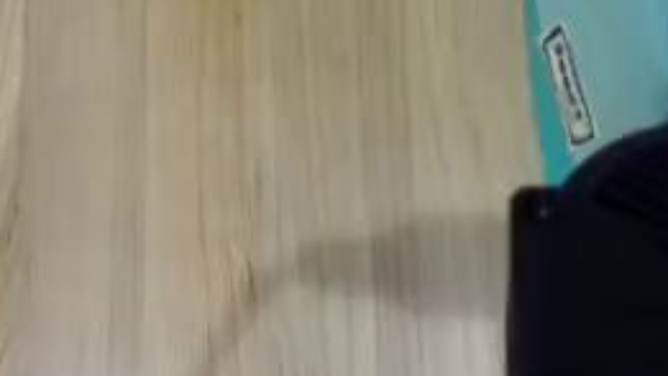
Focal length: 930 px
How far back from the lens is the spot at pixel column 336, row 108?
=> 313mm.
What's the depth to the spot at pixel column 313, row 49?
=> 318mm.
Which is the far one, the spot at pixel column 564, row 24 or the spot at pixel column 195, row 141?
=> The spot at pixel column 195, row 141.
